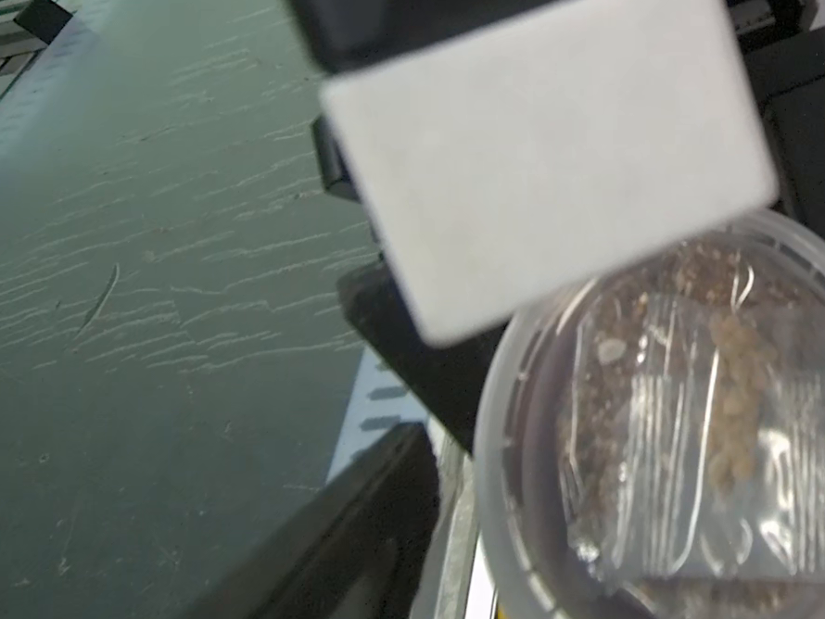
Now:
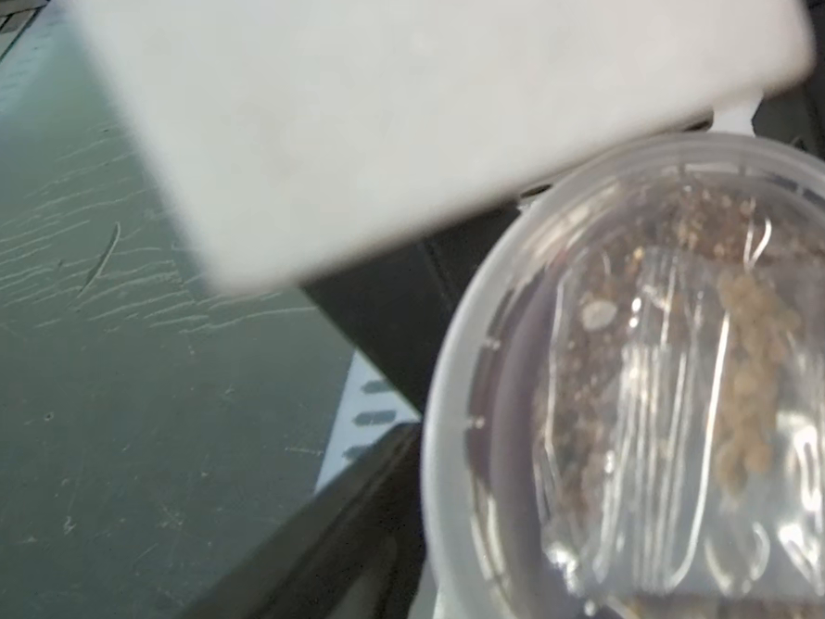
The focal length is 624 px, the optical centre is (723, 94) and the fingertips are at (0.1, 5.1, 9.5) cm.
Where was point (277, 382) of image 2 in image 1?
[276, 419]
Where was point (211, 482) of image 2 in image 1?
[209, 519]
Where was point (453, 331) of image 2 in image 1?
[494, 367]
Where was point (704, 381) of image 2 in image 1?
[699, 405]
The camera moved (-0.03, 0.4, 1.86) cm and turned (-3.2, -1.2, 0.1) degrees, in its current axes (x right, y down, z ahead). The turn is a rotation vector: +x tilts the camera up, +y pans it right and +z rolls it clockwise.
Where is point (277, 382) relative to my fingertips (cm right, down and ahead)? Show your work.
Same point in image 1: (276, 419)
Lens distortion: small
Corrected for the turn = (276, 419) rotated by (3.2, 1.2, -0.1) degrees = (307, 372)
Shift in x = 307 − 277 = 30 px
Pixels from centre = 307 − 723 = -416 px
Depth = (focal length × move right − pixels from centre × move ahead) / shift = (624 × (-0.03) − (-416) × 1.86) / 30 = (-18.72 − (-773.76)) / 30 = 755.04 / 30 = 25.2 cm
Right of the camera ≈ -18.1 cm
Down from the camera ≈ 10.9 cm
From the fingertips = (right, down, depth) − fingertips = (-18.1, 10.9, 25.2) − (0.1, 5.1, 9.5) = (-18.2, 5.8, 15.7) cm
Between the fingers? no
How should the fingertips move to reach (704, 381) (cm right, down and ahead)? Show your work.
Same point in image 1: (699, 405)
Lens distortion: small, but non-square pixels can throw off triangulation
Depth by eye ≈ 7.8 cm
Right of the camera ≈ -0.2 cm
Down from the camera ≈ 3.4 cm
From the fingertips = (right, down, depth) − fingertips = (-0.2, 3.4, 7.8) − (0.1, 5.1, 9.5) = (-0.3, -1.7, -1.7) cm
Between the fingers? no
